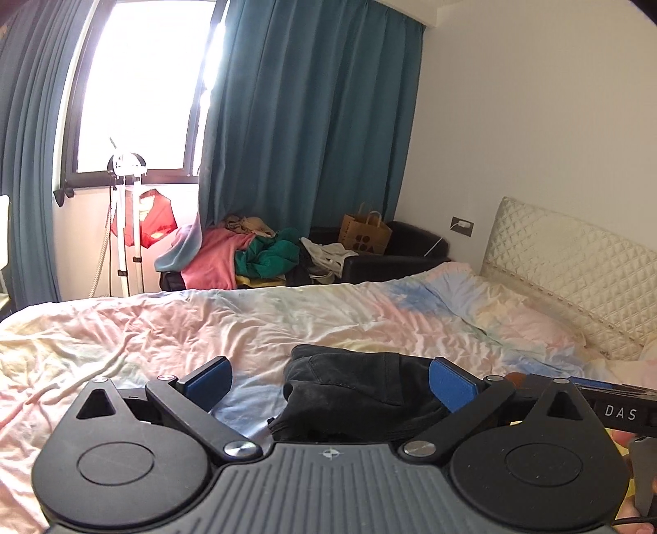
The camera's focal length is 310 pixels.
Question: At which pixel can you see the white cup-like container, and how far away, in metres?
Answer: I don't see a white cup-like container.

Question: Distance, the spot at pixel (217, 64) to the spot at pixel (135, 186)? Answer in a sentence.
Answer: As the crow flies, the spot at pixel (217, 64) to the spot at pixel (135, 186) is 0.83 meters.

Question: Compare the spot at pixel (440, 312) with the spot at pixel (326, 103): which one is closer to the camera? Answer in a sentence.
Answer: Of the two, the spot at pixel (440, 312) and the spot at pixel (326, 103), the one nearest the camera is the spot at pixel (440, 312).

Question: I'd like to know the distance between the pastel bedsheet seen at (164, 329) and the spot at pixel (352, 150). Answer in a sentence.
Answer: The segment joining the pastel bedsheet seen at (164, 329) and the spot at pixel (352, 150) has a length of 1.69 meters.

